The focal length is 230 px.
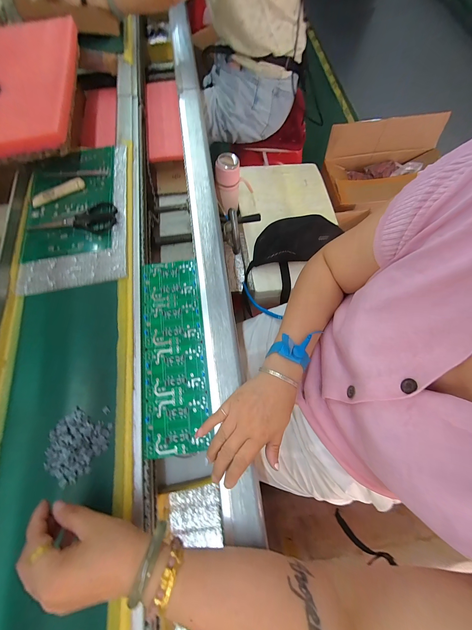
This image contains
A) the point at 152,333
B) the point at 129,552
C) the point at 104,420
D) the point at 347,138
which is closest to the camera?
the point at 129,552

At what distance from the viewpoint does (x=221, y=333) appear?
1.130 ft

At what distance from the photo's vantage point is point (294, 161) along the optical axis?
0.95 meters

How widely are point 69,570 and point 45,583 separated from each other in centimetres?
1.7

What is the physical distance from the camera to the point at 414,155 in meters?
1.05

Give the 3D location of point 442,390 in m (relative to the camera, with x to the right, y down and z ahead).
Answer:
(0.198, 0.072, 0.223)

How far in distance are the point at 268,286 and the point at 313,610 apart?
1.735 feet

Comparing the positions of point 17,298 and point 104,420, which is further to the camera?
point 17,298

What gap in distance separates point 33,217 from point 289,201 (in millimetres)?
632

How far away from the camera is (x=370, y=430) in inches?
9.71

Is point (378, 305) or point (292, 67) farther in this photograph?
point (292, 67)

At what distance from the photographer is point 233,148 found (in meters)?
0.90

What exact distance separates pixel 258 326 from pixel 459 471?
369 mm

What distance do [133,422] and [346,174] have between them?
4.110 feet

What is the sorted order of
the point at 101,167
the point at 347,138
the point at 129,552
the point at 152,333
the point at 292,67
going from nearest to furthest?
the point at 129,552
the point at 152,333
the point at 101,167
the point at 292,67
the point at 347,138

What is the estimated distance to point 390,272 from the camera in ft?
0.79

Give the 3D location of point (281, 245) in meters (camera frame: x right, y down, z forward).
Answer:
(0.120, -0.184, 0.618)

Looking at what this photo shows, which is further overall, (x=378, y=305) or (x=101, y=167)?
(x=101, y=167)

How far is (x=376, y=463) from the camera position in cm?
24.2

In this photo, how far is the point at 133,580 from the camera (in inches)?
8.37

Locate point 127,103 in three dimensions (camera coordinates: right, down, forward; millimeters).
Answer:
(-243, -473, 521)

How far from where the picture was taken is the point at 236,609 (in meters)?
0.21

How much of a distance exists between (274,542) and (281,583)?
0.47 metres
